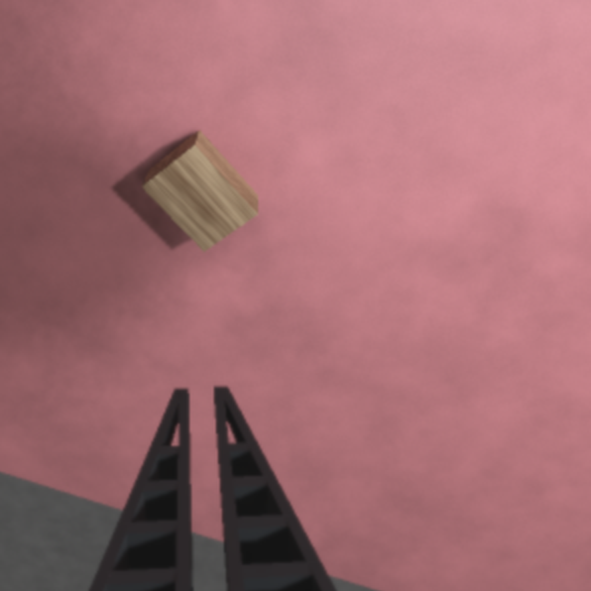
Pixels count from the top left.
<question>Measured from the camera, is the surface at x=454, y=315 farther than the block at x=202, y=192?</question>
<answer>yep</answer>
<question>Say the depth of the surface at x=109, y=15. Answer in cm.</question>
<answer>about 23.7 cm</answer>
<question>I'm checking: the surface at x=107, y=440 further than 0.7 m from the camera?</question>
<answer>nope</answer>
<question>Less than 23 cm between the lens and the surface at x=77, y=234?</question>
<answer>nope</answer>
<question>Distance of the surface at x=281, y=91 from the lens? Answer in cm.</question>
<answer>about 26.2 cm</answer>
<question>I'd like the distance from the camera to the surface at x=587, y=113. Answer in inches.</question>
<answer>about 10.9 in</answer>
